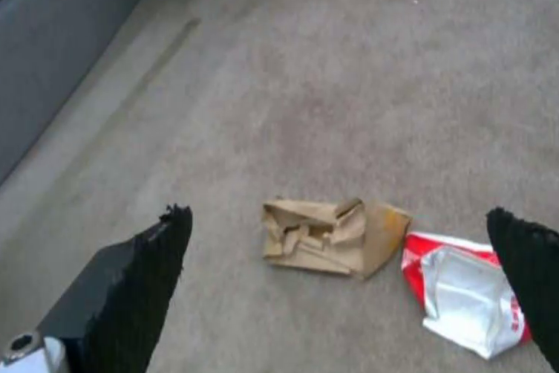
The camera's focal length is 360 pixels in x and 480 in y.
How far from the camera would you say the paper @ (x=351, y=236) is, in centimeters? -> I'd estimate 40.7cm.
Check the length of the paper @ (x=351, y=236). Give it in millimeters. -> I'd say 165mm.
